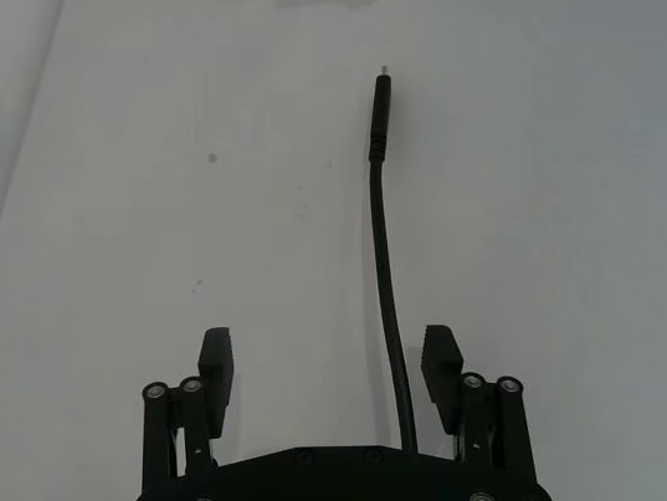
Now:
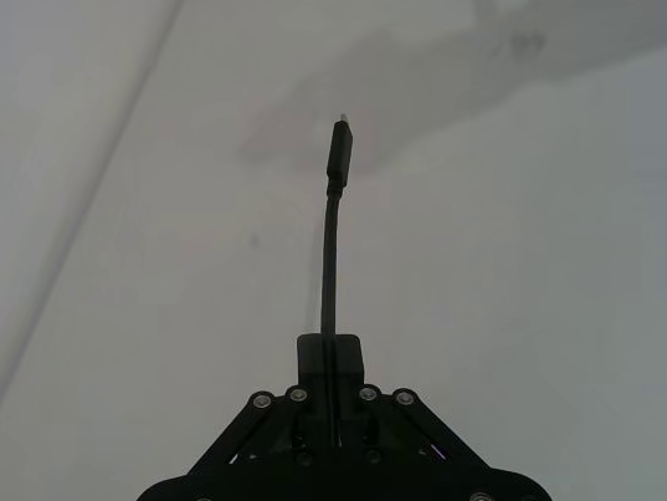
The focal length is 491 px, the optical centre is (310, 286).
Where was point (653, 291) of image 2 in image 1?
out of view
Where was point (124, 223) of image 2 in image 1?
[56, 132]
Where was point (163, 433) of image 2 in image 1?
[116, 375]
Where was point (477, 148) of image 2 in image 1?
[474, 5]
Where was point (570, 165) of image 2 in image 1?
[595, 19]
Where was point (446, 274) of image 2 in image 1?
[435, 171]
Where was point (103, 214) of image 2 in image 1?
[31, 123]
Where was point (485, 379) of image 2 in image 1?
[481, 299]
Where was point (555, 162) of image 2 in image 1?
[575, 16]
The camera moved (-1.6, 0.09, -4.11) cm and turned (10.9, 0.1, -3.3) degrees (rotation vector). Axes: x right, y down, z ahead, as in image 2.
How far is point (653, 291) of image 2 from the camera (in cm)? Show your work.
Same point in image 1: out of view, so can't triangulate
Depth: about 21.1 cm
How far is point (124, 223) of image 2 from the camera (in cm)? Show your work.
Same point in image 1: (56, 132)
Lens distortion: small
With the camera's turn undone = (56, 132) rotated by (-10.9, -0.1, 3.3) degrees = (72, 216)
Parallax in x = 72 - 124 = -52 px
Pixels from centre = 72 - 310 = -238 px
Depth = (focal length * move right - pixels from centre * move ahead) / parallax = (491 * (-1.6) - (-238) * (-4.11)) / (-52) = (-785.6 - 978.18) / (-52) = -1763.78 / (-52) = 33.9 cm
